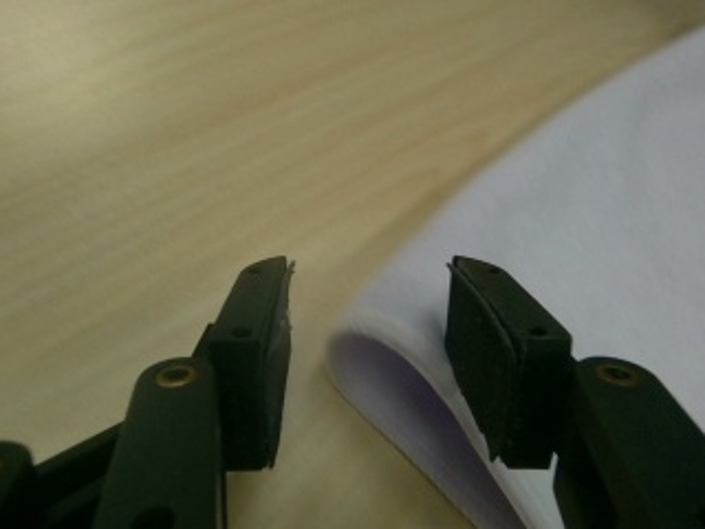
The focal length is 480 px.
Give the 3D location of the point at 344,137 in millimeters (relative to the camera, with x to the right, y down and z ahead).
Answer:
(-3, -48, 181)

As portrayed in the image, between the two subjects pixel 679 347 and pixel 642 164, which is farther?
pixel 642 164

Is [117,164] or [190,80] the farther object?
[190,80]

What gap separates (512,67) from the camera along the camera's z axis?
0.24 metres

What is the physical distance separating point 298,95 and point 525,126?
0.10 meters

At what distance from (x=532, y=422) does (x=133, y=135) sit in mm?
143

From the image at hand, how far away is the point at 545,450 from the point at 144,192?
0.13 meters

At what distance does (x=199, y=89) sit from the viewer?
172mm

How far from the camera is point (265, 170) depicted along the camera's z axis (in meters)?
0.16

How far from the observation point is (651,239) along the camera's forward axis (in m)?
0.20

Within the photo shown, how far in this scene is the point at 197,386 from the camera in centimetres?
6.4

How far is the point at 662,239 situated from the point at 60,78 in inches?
9.22

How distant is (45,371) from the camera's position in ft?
0.36

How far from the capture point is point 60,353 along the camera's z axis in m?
0.11

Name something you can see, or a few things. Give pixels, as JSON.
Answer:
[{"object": "towel", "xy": [408, 373]}]

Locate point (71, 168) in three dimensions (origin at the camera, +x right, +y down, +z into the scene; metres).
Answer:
(-0.086, -0.029, 0.139)

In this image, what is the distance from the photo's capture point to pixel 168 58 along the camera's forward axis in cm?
17.6

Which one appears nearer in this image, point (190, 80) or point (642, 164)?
point (190, 80)
